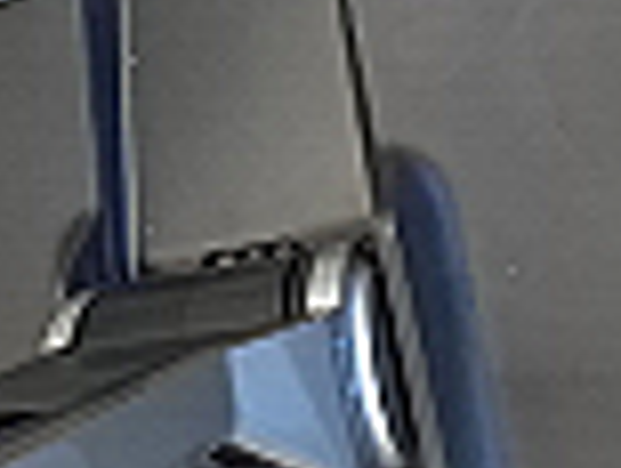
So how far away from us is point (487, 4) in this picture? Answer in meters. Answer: 0.409 meters
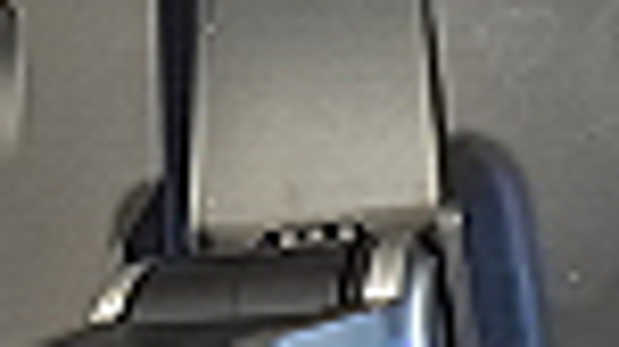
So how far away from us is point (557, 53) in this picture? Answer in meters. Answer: 0.406 meters
